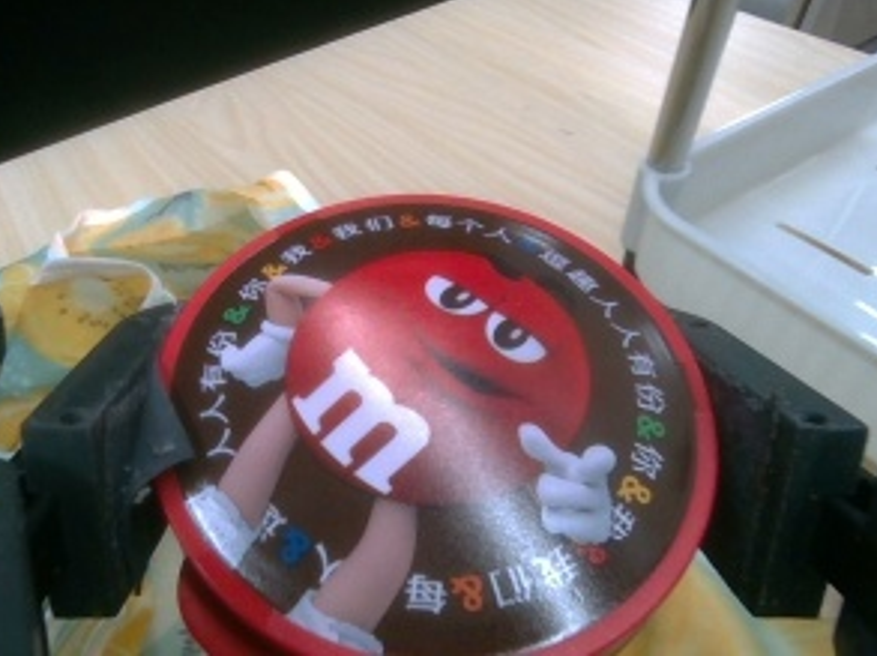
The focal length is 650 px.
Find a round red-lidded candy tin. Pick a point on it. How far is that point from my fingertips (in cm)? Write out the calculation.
Where the fingertips would meet: pixel (400, 334), depth ≈ 11.2 cm
Round red-lidded candy tin: pixel (441, 492), depth ≈ 7.0 cm
Ahead = object depth - fingertip depth = 7.0 - 11.2 = -4.2 cm
Right of the fingertips ≈ 0.1 cm
Down from the fingertips ≈ 1.5 cm
Total distance = √(ahead² + right² + down²) = √((-4.2)² + 0.1² + 1.5²) = 4.5 cm
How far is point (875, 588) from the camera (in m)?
0.063
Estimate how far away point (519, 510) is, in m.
0.069
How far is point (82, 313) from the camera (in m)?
0.190
